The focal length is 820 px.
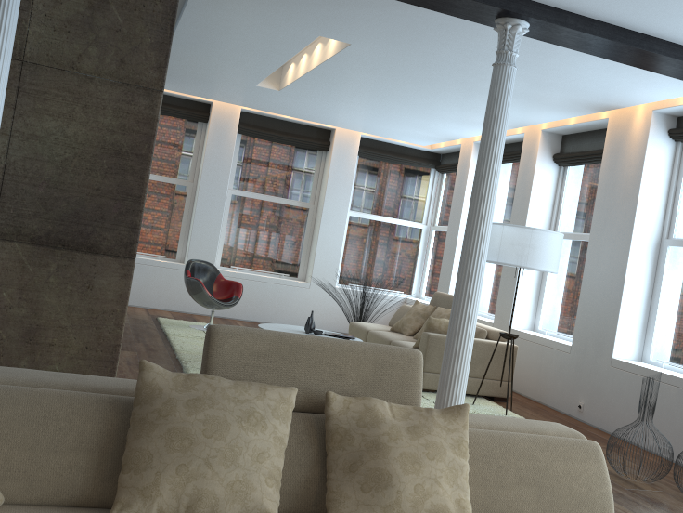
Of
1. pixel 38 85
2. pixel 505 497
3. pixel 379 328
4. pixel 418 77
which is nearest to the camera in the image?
pixel 505 497

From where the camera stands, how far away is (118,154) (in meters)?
4.89

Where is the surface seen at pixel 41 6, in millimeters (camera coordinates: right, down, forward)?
(-1686, -1403, 4736)

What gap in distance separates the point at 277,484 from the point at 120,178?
2836mm

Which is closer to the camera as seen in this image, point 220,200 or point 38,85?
point 38,85

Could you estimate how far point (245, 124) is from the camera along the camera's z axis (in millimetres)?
12104

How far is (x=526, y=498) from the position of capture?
290 centimetres

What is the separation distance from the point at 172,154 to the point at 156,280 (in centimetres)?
182

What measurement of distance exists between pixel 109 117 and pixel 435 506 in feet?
10.6

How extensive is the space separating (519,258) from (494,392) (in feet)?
5.34

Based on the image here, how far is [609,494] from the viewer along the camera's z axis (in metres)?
3.03

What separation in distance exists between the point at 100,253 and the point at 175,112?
7.24m

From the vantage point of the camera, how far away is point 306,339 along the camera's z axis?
9.42 feet

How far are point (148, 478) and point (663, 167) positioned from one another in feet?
21.0

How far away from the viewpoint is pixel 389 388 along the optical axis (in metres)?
2.92

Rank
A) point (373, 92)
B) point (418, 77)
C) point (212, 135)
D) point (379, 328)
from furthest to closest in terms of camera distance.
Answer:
1. point (212, 135)
2. point (379, 328)
3. point (373, 92)
4. point (418, 77)

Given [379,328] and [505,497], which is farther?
[379,328]

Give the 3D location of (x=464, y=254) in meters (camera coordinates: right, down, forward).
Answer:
(0.79, -0.01, 5.27)

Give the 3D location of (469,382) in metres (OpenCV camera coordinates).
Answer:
(1.26, 1.25, 8.10)

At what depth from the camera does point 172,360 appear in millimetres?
7663

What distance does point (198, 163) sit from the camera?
39.5 ft

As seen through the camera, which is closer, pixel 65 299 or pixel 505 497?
pixel 505 497

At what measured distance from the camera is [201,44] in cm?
808
